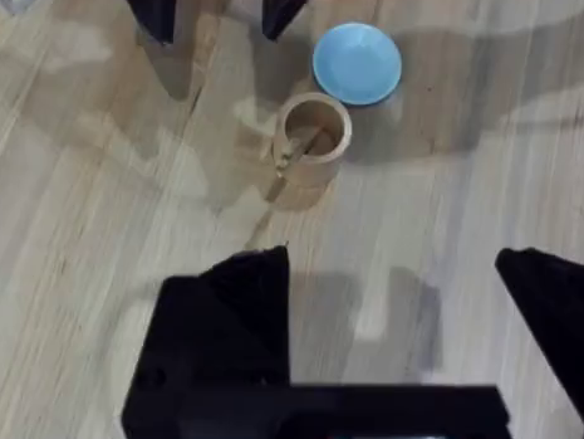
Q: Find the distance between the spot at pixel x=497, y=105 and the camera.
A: approx. 419 mm
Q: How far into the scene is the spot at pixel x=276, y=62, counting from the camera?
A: approx. 413 mm
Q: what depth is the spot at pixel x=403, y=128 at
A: approx. 407 mm
